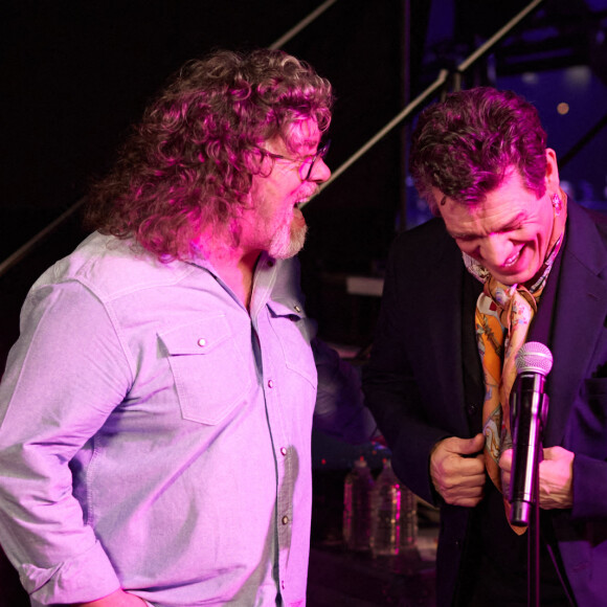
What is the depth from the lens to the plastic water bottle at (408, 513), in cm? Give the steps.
Opposite edges: (408, 489), (408, 550)
True span parallel to the image plane ≈ 26.3 cm
Span in pixels = 550 - 489 = 61 px
Focal length ≈ 730 px
Depth = focal length * true span / span in pixels = 730 * 26.3 / 61 = 314.7 cm
